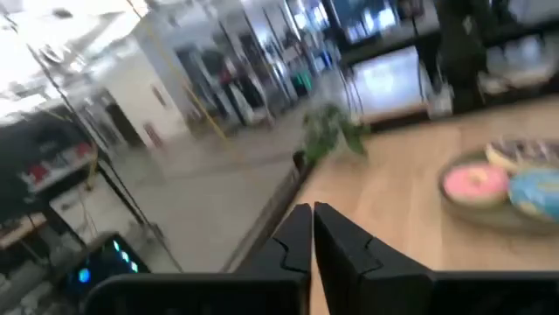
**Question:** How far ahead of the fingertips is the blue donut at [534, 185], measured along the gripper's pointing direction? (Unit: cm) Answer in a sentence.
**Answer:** The approach-axis offset between the TCP and the blue donut at [534, 185] is 22.8 cm.

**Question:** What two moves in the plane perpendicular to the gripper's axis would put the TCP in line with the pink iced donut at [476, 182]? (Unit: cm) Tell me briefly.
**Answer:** Move 27.5 cm right and 11.6 cm down.

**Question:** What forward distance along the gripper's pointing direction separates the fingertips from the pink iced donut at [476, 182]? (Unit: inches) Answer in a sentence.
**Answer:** Measured along the approach axis, the fingertips are short of the pink iced donut at [476, 182] by 11.0 in.

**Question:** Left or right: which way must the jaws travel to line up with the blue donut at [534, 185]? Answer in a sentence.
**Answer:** With the gripper as reference, the blue donut at [534, 185] sits to the right.

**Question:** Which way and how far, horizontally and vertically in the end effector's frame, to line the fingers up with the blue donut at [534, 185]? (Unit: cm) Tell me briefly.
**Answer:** Move the gripper 31.0 cm right and 9.5 cm down.

